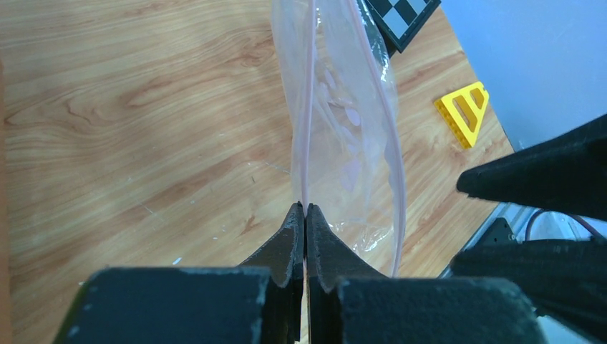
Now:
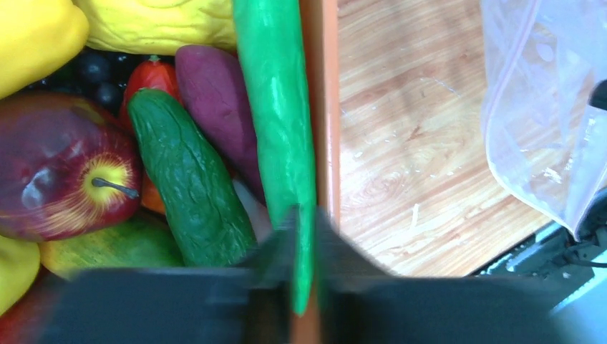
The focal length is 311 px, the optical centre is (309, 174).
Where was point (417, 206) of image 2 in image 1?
hidden
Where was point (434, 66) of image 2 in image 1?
[262, 149]
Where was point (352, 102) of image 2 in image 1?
[161, 198]
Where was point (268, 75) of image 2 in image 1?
out of view
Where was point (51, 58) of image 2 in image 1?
out of view
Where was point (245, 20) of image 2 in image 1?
out of view
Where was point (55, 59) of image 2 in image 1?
out of view
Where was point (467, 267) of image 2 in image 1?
out of view
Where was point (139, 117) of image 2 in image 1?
out of view
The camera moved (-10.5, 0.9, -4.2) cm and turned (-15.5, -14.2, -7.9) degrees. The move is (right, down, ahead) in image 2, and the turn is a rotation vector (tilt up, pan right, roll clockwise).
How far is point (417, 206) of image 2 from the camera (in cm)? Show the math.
In image 1: hidden, so can't triangulate
Depth ~ 37.5 cm
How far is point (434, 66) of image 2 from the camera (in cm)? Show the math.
In image 1: (262, 149)
Lens distortion: small
Without the rotation = (262, 149) rotated by (15.5, 14.2, 7.9) degrees = (349, 59)
Shift in x = 349 - 434 = -85 px
Pixels from centre = 349 - 309 = 40 px
Depth = (focal length * move right - pixels from centre * move ahead) / shift = (311 * (-10.5) - 40 * (-4.2)) / (-85) = (-3265.5 - (-168)) / (-85) = -3097.5 / (-85) = 36.4 cm
